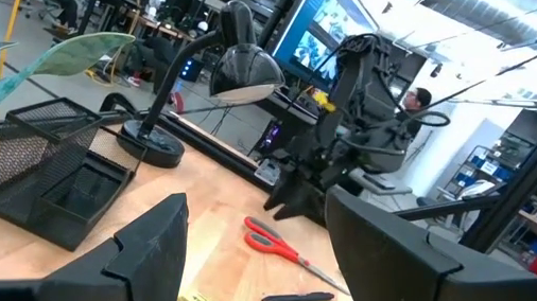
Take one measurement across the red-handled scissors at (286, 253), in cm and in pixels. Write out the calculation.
Physical size ≈ 17.1 cm
Edge pixels: (251, 230), (346, 294)
Size in pixels = √((346 − 251)² + (294 − 230)²) = 115 px
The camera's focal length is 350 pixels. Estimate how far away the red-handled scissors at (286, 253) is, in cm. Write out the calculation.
Depth = focal length × physical size / size in pixels = 350 × 17.1 / 115 = 52.0 cm
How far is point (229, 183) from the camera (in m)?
0.70
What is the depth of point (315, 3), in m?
1.32
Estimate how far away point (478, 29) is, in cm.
402.3
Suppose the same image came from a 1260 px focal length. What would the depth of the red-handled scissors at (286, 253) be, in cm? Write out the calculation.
Depth = focal length × physical size / size in pixels = 1260 × 17.1 / 115 = 187.4 cm
